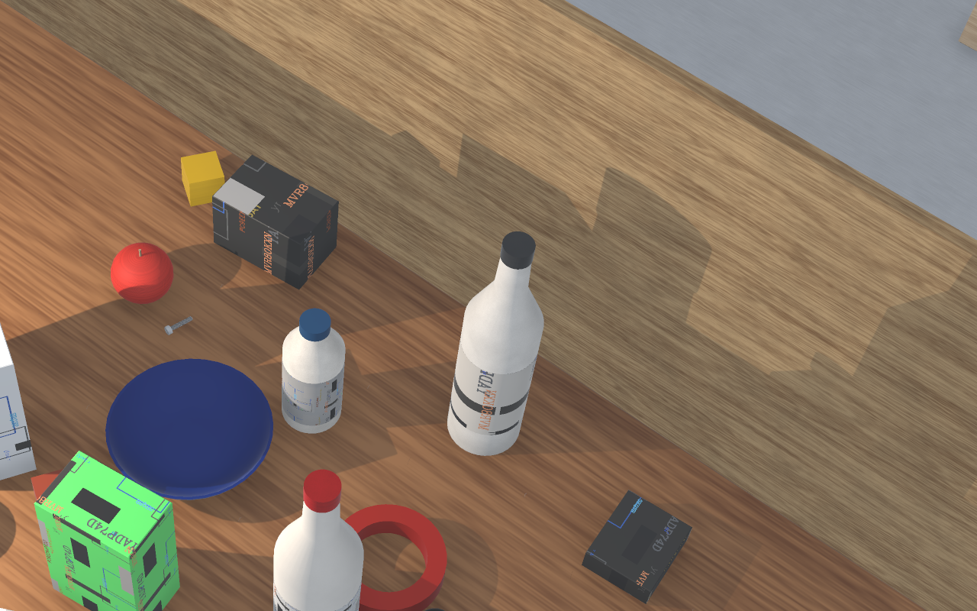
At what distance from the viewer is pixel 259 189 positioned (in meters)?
1.771

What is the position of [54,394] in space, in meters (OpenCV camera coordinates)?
(-0.440, 0.090, 1.688)

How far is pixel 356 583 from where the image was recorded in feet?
4.632

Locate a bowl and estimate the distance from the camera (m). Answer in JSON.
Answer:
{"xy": [189, 428], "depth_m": 1.676}

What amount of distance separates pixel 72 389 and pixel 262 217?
0.865ft

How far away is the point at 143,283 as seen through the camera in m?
1.722

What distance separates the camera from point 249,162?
1.791 m

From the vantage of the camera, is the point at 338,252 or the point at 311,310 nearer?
the point at 311,310

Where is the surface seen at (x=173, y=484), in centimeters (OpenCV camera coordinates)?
(-30.9, 17.6, 163.4)

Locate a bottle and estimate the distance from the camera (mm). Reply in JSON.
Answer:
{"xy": [318, 554], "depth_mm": 1363}

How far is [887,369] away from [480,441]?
47.6 cm

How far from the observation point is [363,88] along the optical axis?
209.2 cm

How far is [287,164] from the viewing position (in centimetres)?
231.7

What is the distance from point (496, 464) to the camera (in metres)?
1.695

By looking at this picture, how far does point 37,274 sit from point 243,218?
0.230m

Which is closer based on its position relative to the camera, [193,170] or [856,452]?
[193,170]

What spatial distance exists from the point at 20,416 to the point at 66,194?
367mm

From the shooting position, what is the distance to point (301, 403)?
1651 millimetres

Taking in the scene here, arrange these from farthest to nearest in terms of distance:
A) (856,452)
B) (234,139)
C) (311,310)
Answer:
1. (234,139)
2. (856,452)
3. (311,310)
